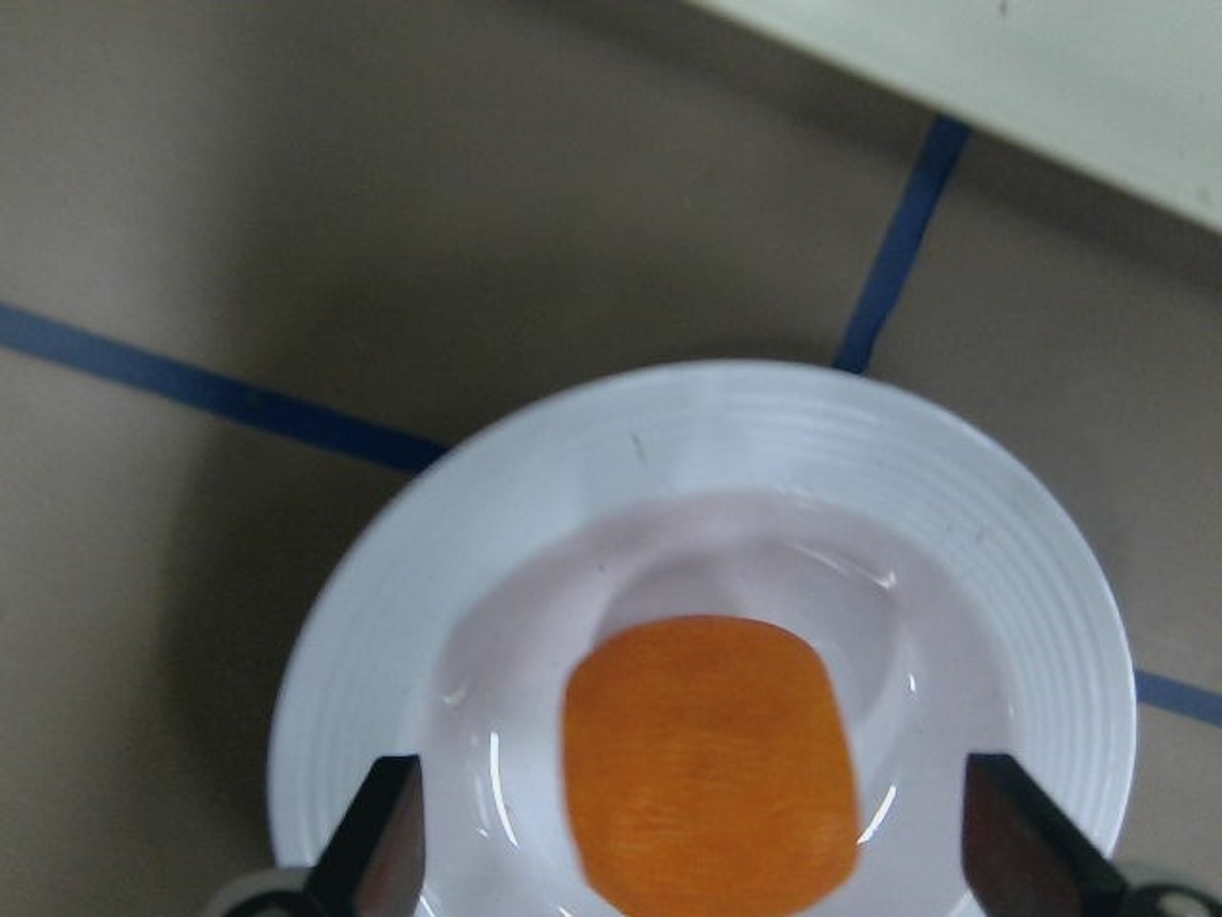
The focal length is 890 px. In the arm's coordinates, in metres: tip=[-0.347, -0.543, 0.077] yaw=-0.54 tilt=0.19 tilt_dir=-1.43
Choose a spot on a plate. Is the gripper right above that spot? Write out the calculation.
Plate: at (812, 501)
Going straight down, the gripper lands at: (656, 691)
Error right in the picture: about 0.043 m
Error up in the picture: about 0.032 m
Picture right, in the arm's axes = (cos(yaw), sin(yaw)) = (cos(-0.54), sin(-0.54)) = (0.858, -0.514)
Picture up, in the arm's axes = (-sin(yaw), cos(yaw)) = (0.514, 0.858)
Move = error right * picture right + error up * picture up = 0.043 * (0.858, -0.514) + 0.032 * (0.514, 0.858) = (0.053, 0.005) m
New position = tip + move = (-0.347, -0.543) + (0.053, 0.005) = (-0.294, -0.538) m
Distance to move = sqrt(0.053^2 + 0.005^2) = 0.053 m
Lined up (within 0.02 m)? 0.053 >= 0.02, so no
